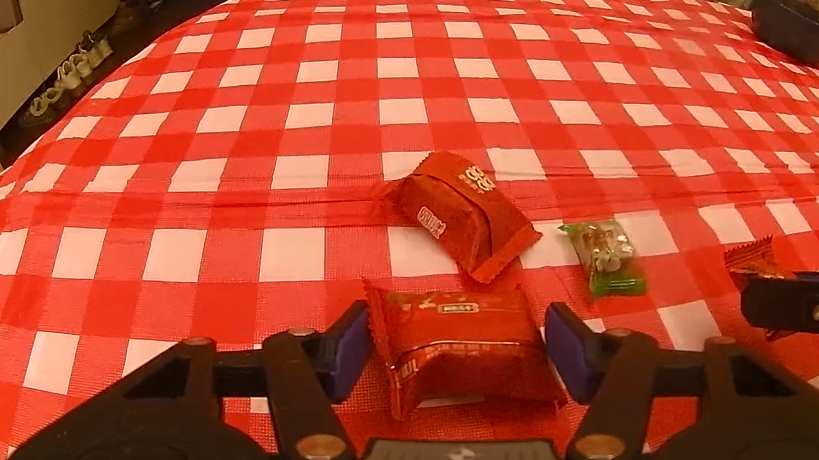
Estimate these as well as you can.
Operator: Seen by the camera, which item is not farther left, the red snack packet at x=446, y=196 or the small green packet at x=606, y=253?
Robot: the small green packet
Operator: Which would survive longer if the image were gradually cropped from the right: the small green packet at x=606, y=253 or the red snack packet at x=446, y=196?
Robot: the red snack packet
